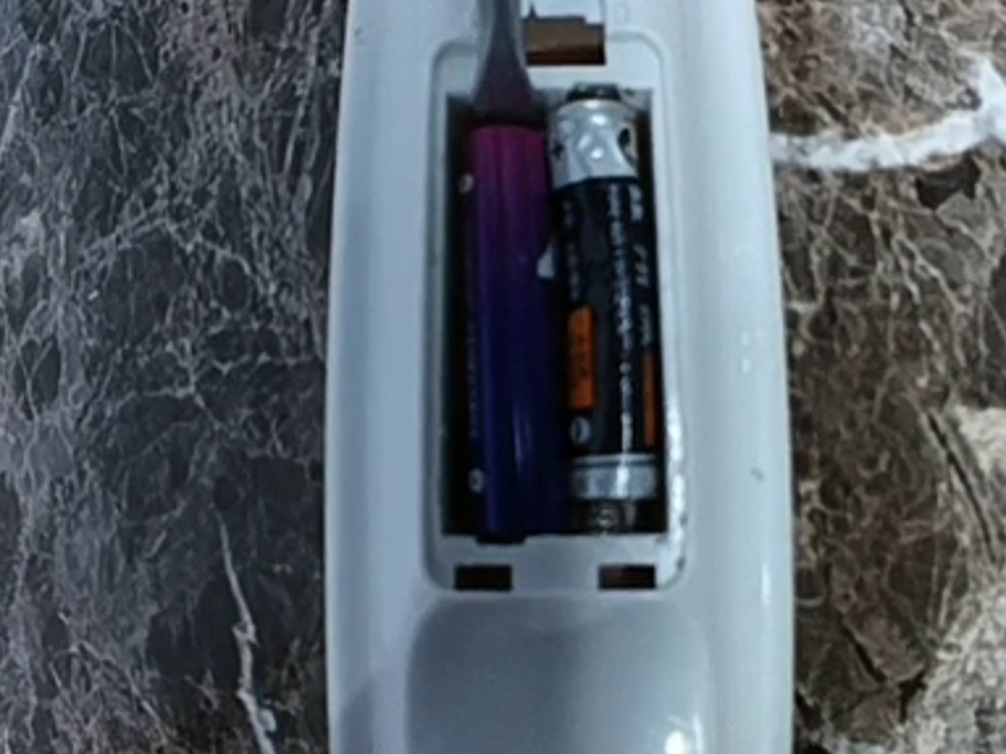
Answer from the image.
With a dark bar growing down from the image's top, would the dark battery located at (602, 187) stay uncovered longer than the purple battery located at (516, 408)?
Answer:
No
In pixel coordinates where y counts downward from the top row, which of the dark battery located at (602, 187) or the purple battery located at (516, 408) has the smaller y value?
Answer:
The dark battery
